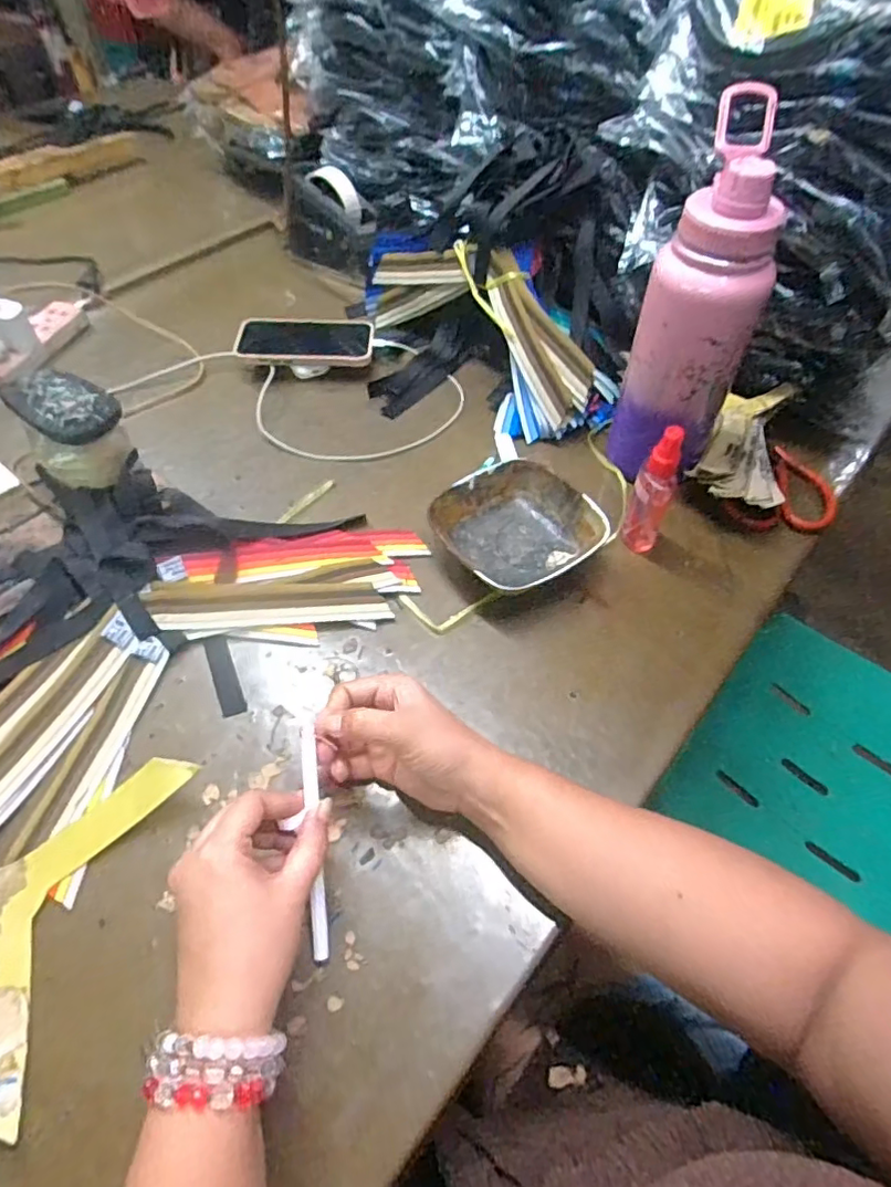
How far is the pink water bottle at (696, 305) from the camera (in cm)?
49.7
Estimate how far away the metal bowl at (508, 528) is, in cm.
52.5
